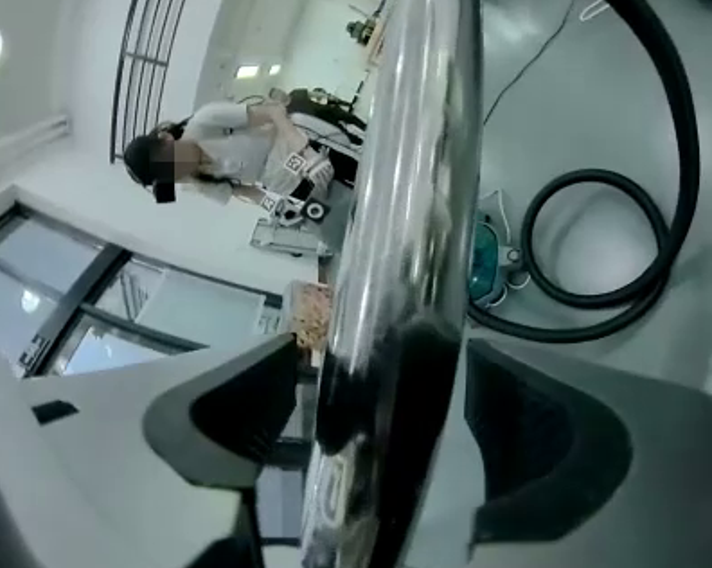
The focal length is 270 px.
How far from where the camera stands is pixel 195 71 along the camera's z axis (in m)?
2.578

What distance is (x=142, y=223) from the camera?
116.38 inches

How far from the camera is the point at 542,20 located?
2.464 feet

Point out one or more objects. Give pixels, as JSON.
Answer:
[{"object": "black hose", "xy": [689, 121]}]

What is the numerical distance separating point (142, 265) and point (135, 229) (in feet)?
1.514

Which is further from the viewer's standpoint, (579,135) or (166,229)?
(166,229)

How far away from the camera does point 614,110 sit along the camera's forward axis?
536 mm

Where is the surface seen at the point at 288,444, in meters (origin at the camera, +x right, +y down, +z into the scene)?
(-0.610, 1.483, 2.436)

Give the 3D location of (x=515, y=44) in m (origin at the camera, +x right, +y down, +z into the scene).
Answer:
(0.863, -1.236, 0.944)

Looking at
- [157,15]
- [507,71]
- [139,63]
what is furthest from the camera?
[139,63]

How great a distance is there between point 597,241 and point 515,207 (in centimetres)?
38.8

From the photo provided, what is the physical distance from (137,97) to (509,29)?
4585mm

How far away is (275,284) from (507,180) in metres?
3.055

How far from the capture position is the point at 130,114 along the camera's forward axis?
285.9 centimetres

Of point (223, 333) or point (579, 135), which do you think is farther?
point (223, 333)

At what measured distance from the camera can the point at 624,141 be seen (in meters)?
0.521

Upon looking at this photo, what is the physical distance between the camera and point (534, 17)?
79.0cm

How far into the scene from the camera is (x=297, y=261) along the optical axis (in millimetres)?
3797
